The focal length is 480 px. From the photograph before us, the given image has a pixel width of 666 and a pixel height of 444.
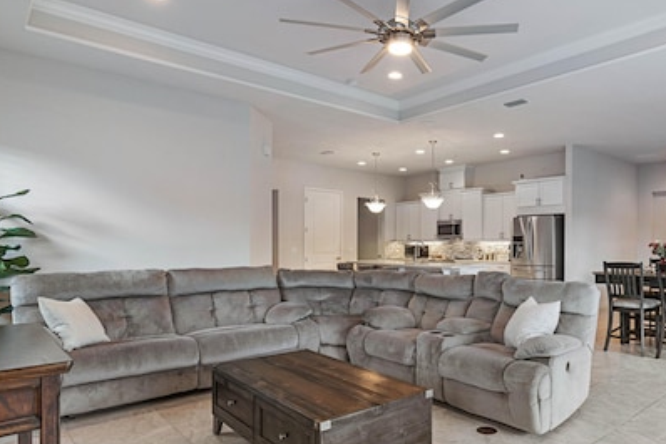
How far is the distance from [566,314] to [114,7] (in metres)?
4.24

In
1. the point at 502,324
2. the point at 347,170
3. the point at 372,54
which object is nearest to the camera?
the point at 502,324

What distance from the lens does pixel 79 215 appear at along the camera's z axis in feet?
16.0

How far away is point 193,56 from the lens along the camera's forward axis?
4.85 meters

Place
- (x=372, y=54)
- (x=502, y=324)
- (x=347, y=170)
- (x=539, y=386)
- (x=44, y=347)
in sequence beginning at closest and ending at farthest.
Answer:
(x=44, y=347)
(x=539, y=386)
(x=502, y=324)
(x=372, y=54)
(x=347, y=170)

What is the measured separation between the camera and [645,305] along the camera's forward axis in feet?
15.3

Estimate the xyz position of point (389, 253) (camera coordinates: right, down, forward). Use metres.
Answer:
(1.28, 0.72, 10.42)

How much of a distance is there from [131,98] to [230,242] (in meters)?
1.73

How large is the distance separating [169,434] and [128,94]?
3.40 metres

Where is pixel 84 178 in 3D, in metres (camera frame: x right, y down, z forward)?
(-2.26, -0.38, 4.92)

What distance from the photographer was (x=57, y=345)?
6.35ft

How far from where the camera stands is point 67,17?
4.30m

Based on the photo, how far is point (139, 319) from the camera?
4332 mm

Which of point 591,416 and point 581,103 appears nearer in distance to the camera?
point 591,416

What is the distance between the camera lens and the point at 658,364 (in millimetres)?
4191

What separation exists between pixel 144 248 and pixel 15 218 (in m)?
1.04

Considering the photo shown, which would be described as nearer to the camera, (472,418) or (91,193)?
(472,418)

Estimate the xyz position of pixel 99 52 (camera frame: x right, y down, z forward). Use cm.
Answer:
(-192, -141, 455)

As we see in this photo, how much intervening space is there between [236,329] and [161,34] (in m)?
2.68

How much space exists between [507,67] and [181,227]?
150 inches

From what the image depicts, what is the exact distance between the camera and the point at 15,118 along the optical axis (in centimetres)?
467

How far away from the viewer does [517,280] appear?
12.2 ft
